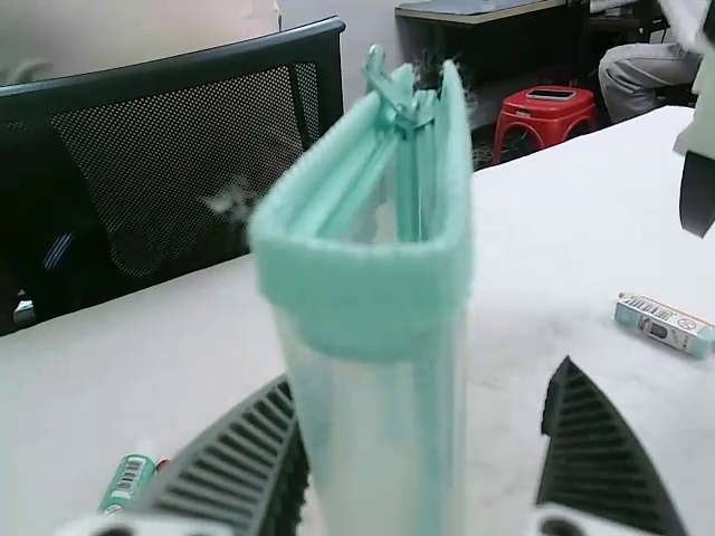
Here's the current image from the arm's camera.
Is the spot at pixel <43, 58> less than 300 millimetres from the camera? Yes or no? No
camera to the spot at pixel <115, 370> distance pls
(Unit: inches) 16.3
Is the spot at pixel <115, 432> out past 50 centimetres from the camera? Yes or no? No
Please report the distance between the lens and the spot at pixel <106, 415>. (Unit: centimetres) 37.2
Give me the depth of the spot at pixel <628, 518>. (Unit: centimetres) 8.1
